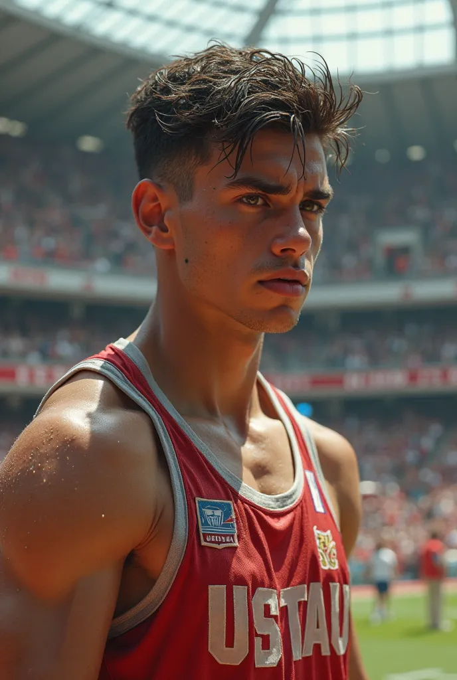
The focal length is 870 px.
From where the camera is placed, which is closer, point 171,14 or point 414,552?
point 414,552

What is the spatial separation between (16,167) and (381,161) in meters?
14.8

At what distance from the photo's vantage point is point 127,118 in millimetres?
2400

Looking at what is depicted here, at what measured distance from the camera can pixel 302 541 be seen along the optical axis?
2184mm

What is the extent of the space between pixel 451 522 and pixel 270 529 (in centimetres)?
2113

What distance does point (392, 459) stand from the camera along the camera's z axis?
2770 cm

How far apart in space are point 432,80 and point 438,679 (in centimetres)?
2423

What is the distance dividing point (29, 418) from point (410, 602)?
14707mm

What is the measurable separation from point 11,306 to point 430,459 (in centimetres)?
1466

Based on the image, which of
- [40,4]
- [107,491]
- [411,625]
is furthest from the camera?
[40,4]

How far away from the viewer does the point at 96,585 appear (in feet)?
5.55

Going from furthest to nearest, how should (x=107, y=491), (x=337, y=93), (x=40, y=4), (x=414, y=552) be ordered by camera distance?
(x=40, y=4) > (x=414, y=552) > (x=337, y=93) > (x=107, y=491)

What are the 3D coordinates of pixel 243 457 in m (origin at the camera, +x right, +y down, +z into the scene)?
(0.04, 0.31, 2.31)

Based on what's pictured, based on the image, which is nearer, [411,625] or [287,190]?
[287,190]

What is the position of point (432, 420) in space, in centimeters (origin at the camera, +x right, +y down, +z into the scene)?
(713, 283, 3034)

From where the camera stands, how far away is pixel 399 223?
33.6 m

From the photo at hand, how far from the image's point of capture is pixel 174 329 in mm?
2291

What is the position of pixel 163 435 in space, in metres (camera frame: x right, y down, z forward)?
(-0.15, 0.22, 1.96)

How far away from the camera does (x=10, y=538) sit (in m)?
1.66

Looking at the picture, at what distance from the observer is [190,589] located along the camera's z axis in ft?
5.99

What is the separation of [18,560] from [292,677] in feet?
2.46

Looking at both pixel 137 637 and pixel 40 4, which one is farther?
pixel 40 4

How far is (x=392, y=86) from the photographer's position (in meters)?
30.2
